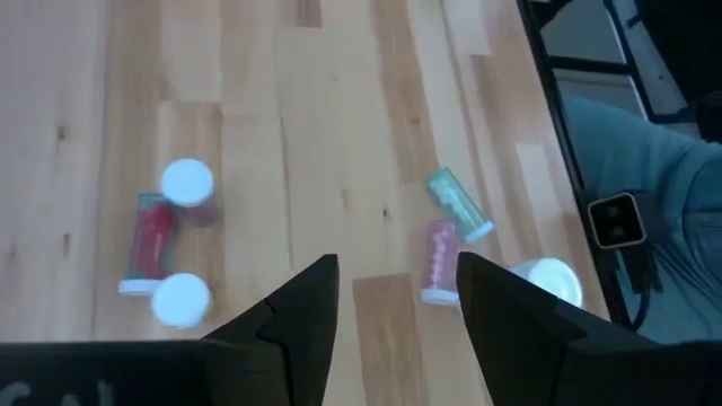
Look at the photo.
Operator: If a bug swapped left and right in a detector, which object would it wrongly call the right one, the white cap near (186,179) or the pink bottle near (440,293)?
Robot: The white cap.
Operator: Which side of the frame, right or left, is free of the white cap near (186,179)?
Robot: Right.
